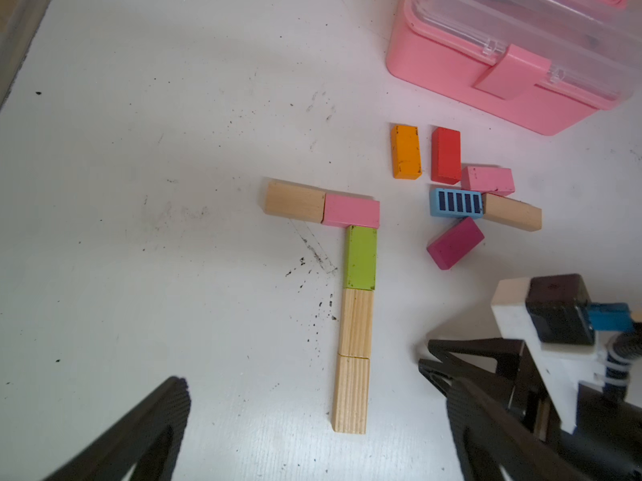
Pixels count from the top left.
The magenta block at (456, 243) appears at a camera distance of 290 mm.
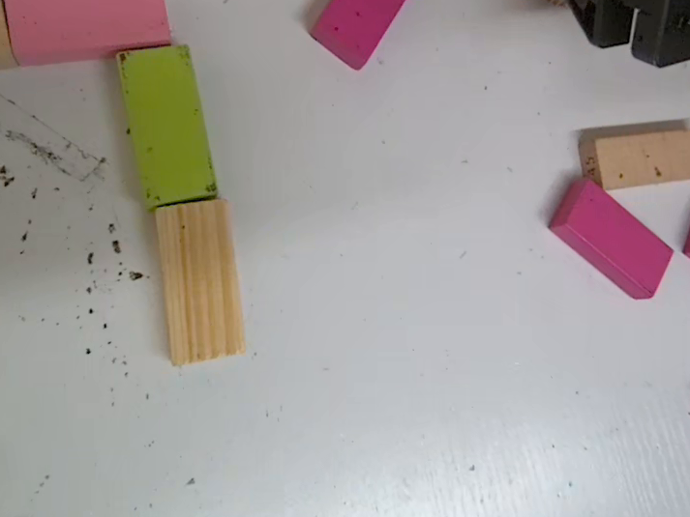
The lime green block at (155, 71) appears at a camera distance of 262 mm.
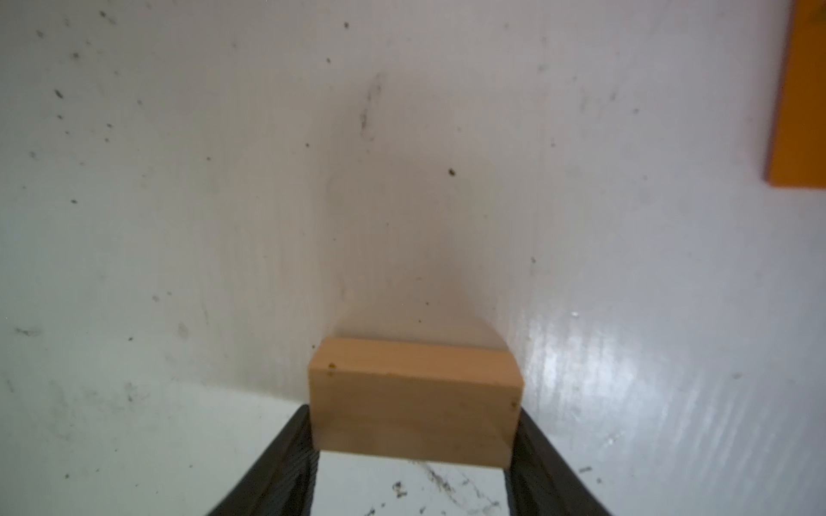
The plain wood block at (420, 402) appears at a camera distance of 80 mm.
